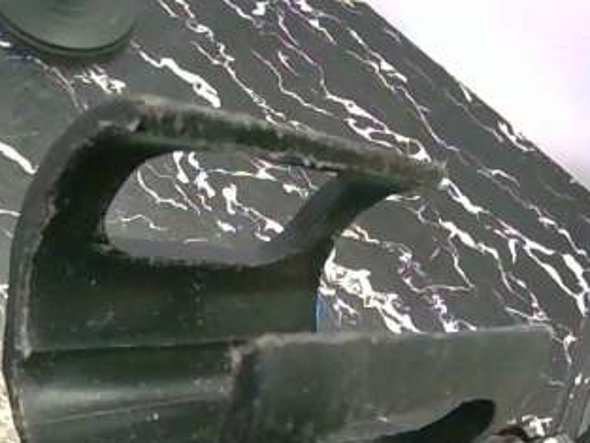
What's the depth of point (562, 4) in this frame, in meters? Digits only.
0.638

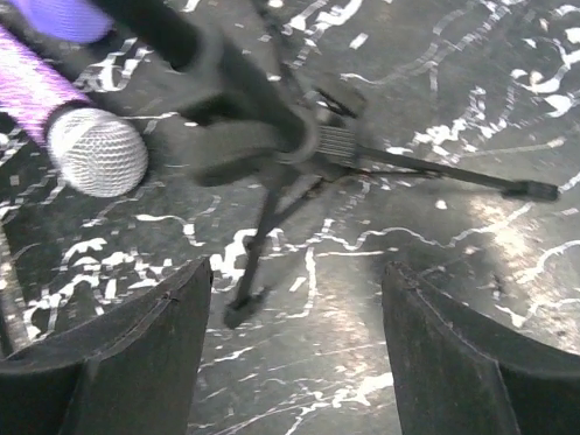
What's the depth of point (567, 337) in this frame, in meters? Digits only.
0.211

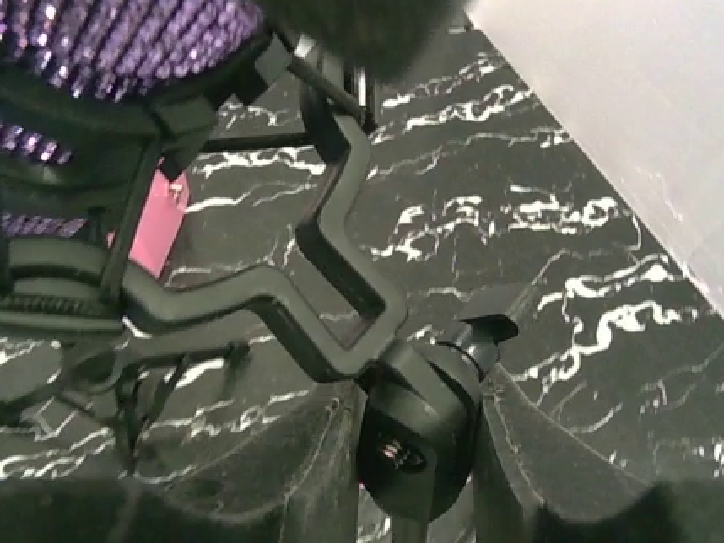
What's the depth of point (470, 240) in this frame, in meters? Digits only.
0.549

